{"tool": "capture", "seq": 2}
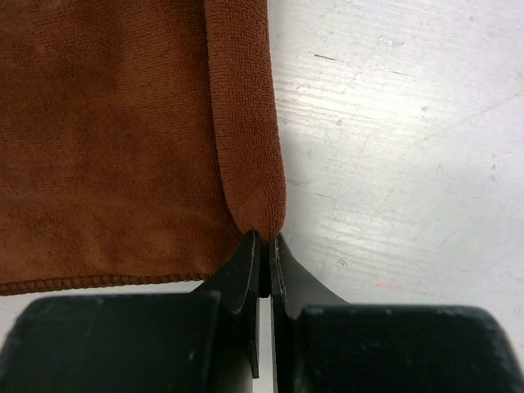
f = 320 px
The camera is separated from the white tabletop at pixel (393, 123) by 15.1 cm.
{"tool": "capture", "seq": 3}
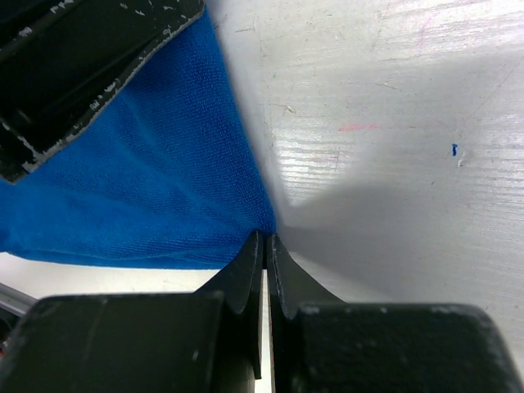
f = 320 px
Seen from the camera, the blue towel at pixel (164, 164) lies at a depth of 16.6 cm.
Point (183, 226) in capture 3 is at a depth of 17.7 cm.
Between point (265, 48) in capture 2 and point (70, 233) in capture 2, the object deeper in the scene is point (70, 233) in capture 2.
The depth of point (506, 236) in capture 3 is 10.7 cm.
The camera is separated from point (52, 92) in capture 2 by 14.6 cm.
